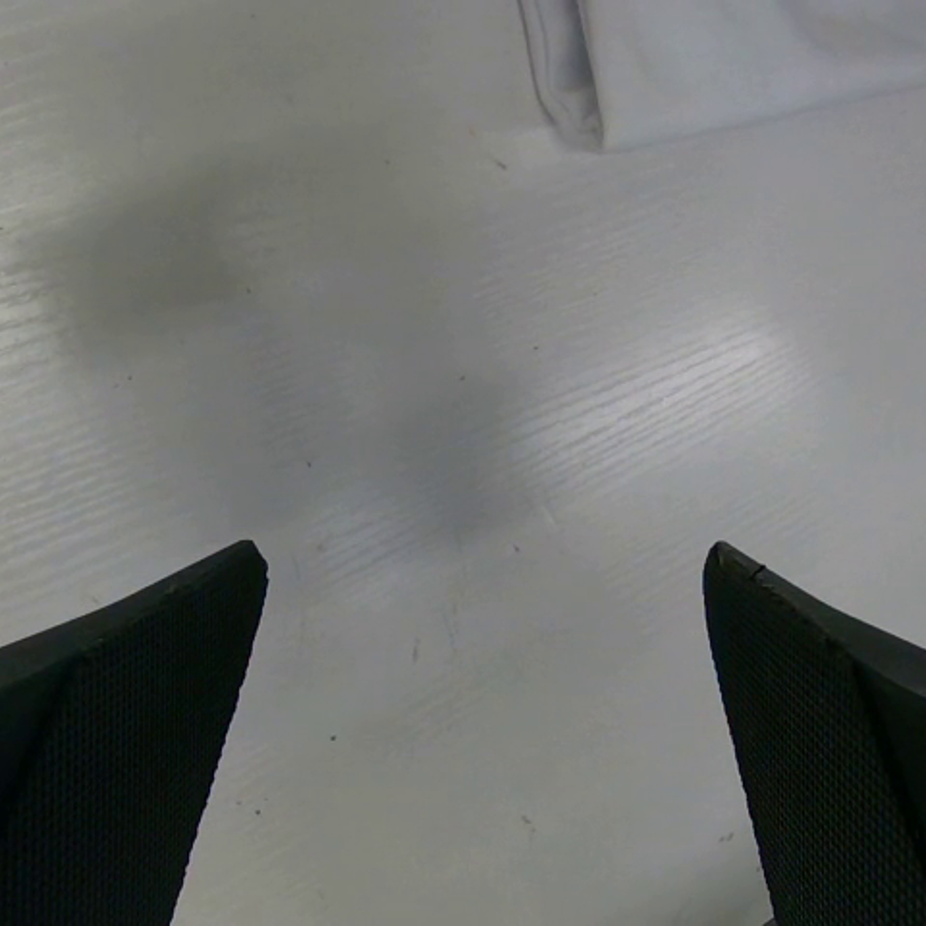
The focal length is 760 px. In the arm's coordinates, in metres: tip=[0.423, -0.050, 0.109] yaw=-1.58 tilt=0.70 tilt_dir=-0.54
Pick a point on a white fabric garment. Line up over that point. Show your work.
White fabric garment: at (631, 72)
Spot straight below the gripper: (368, 442)
Error right in the image ≈ 0.086 m
Error up in the image ≈ 0.109 m
Image right, in the arm's axes = (cos(yaw), sin(yaw)) = (cos(-1.58), sin(-1.58)) = (-0.009, -1.000)
Image up, in the arm's axes = (-sin(yaw), cos(yaw)) = (1.000, -0.009)
Move = error right × image right + error up × image up = 0.086 × (-0.009, -1.000) + 0.109 × (1.000, -0.009) = (0.108, -0.087) m
New position = tip + move = (0.423, -0.050) + (0.108, -0.087) = (0.531, -0.137) m
Distance to move = √(0.108² + (-0.087)²) = 0.139 m
Lined up already (within 0.02 m)? 0.139 ≥ 0.02, so no
